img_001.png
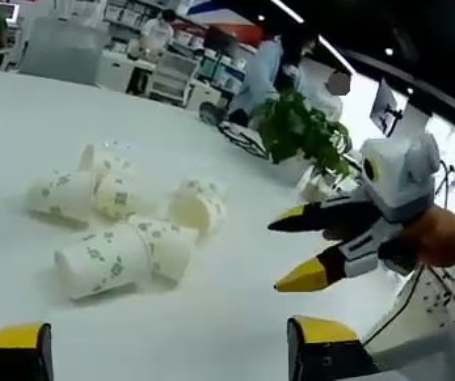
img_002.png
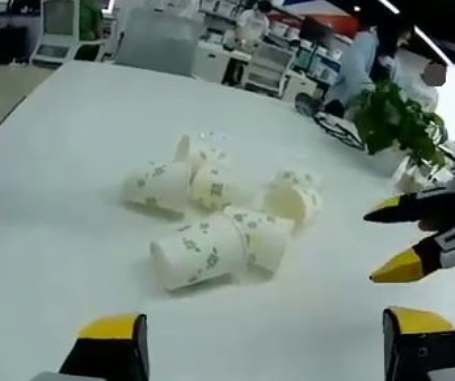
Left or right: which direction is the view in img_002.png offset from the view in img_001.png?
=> left
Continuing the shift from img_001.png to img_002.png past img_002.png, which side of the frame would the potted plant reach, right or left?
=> right
